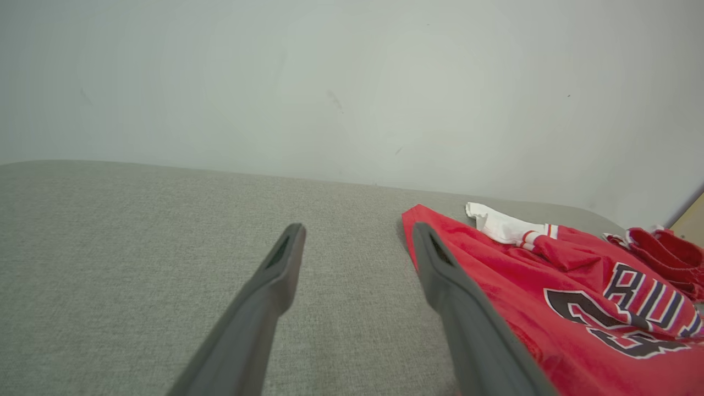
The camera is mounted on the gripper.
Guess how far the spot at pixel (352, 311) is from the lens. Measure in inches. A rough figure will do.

8 in

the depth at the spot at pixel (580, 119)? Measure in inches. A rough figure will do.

26 in

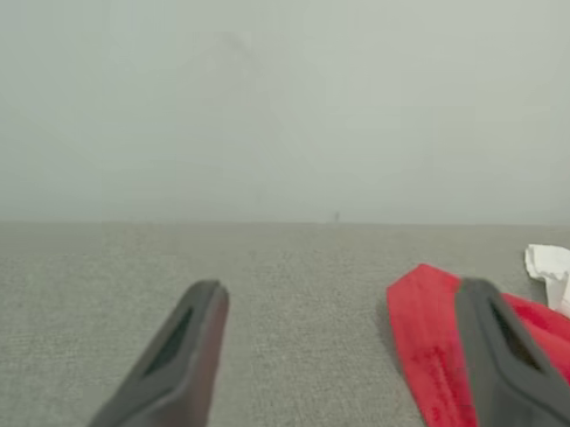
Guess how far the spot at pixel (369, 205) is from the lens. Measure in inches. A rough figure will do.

25 in

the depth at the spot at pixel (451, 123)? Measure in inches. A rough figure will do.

24 in

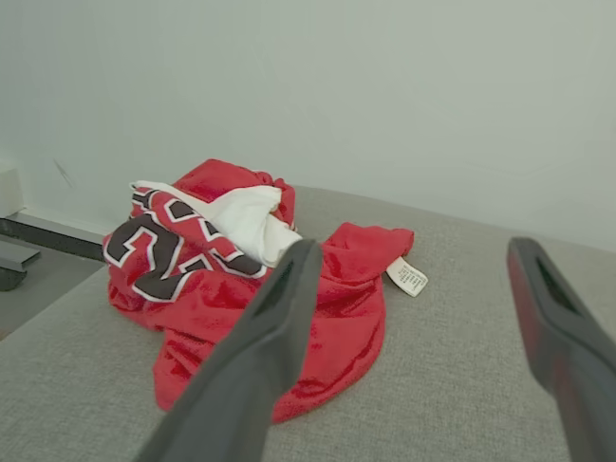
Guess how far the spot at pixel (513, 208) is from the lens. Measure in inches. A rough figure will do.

25 in

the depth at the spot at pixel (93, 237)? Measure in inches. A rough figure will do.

37 in

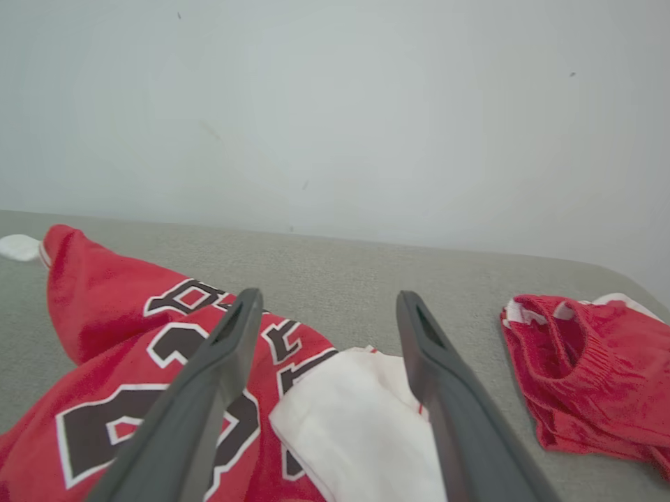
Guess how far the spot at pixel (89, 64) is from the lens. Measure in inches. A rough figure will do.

22 in

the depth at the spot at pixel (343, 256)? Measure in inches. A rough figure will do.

16 in

